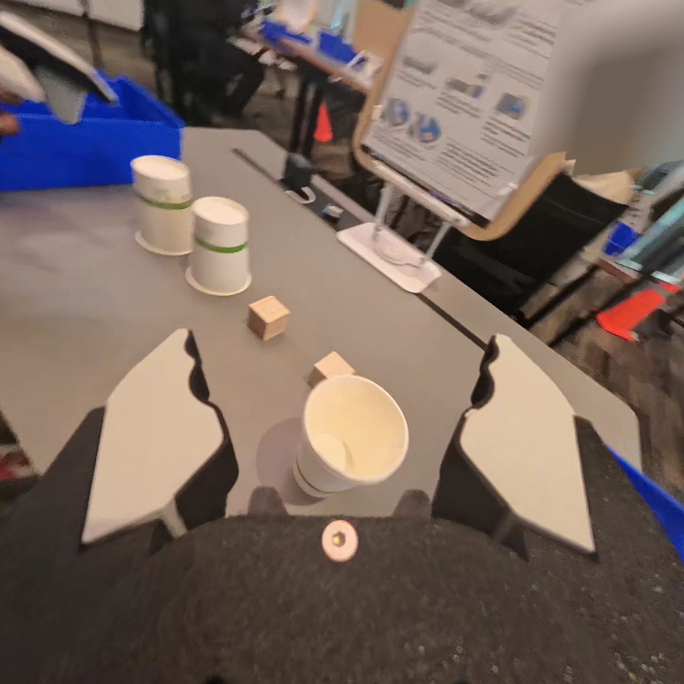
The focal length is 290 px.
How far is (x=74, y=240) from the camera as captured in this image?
40.1 centimetres

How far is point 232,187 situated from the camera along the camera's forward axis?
631mm

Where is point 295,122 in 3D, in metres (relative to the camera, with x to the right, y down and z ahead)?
(-0.397, -1.874, 2.453)

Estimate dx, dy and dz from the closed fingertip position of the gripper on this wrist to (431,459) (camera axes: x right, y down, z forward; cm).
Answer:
(11.6, 16.1, 22.8)

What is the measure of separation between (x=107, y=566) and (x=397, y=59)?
0.68 m

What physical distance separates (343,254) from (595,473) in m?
0.59

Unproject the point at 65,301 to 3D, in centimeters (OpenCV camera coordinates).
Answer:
(-32.9, -4.8, 34.2)

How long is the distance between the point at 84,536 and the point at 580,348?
9.619 feet

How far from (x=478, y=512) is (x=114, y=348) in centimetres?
39.1

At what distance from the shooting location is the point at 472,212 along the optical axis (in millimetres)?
501

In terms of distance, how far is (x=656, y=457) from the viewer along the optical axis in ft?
5.64

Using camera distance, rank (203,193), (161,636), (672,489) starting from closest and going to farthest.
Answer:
(161,636) < (203,193) < (672,489)

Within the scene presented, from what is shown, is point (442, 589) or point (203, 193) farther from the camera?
point (203, 193)

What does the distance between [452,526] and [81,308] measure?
44.7 centimetres

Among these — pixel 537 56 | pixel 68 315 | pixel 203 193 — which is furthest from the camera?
pixel 203 193

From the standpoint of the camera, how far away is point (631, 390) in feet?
6.94

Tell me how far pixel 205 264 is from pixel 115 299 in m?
0.12

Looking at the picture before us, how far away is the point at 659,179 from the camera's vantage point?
2.40m

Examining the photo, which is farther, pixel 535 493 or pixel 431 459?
pixel 431 459

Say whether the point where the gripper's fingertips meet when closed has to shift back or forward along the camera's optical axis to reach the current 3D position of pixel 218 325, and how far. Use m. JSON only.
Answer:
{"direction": "forward", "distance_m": 0.248}

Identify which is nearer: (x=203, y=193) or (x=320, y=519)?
(x=320, y=519)

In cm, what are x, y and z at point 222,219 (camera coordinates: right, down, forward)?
(-15.0, -15.5, 36.1)

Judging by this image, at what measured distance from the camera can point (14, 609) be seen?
1.73 inches

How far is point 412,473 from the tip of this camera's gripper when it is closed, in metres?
0.28

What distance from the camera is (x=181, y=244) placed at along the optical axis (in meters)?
0.44

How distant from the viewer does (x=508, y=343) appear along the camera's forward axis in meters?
0.11

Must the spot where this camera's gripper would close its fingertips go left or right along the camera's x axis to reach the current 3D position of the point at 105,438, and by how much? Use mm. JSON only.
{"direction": "left", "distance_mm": 58}
